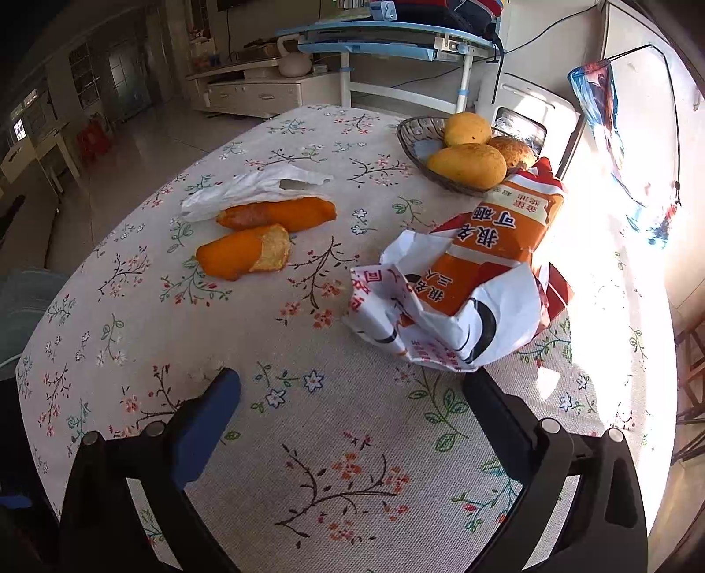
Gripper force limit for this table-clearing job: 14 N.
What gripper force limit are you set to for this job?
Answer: 14 N
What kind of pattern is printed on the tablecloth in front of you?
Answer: Floral
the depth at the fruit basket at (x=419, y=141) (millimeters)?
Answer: About 213 mm.
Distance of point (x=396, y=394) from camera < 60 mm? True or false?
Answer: False.
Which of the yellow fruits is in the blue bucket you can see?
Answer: None; they're in a basket.
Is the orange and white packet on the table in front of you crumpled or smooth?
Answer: Crumpled
